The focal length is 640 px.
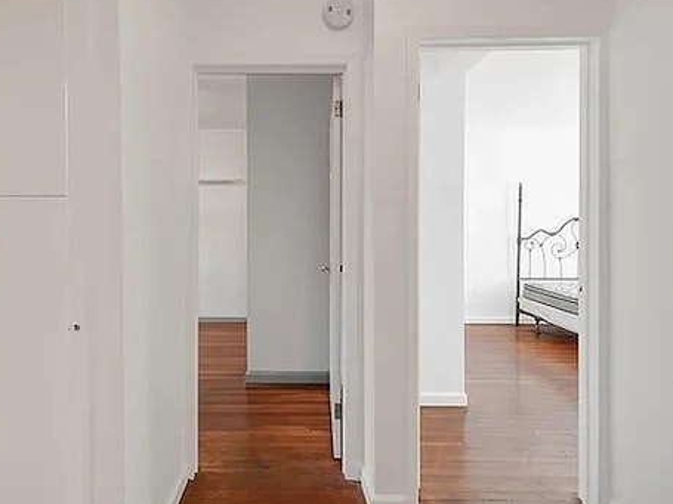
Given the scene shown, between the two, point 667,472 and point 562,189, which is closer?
point 667,472

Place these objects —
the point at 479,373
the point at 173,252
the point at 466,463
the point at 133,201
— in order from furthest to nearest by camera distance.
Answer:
the point at 479,373
the point at 466,463
the point at 173,252
the point at 133,201

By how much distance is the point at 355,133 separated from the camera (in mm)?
3126

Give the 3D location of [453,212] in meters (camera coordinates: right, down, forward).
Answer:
(0.81, -0.28, 4.52)

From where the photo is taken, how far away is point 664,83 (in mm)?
2381

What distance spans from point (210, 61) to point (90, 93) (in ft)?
4.42

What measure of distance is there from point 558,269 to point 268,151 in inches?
193

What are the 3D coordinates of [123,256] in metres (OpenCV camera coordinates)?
(-0.65, 0.01, 1.89)

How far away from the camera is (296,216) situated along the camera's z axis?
17.1 ft

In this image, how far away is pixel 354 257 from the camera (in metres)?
3.17

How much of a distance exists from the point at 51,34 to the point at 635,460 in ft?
8.96

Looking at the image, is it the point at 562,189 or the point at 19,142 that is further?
the point at 562,189

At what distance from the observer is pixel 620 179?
106 inches

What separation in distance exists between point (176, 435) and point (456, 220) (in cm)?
252

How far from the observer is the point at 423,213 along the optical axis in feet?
14.8

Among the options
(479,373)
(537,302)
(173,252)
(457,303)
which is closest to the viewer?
(173,252)

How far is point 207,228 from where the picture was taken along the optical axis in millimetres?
8020

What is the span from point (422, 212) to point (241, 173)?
3958 millimetres

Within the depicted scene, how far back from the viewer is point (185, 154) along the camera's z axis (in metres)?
3.05

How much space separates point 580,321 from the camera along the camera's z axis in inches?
117

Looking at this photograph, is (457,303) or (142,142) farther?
(457,303)

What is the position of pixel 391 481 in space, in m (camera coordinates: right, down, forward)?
(0.23, 0.98, 2.75)

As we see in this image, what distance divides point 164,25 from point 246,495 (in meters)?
2.10
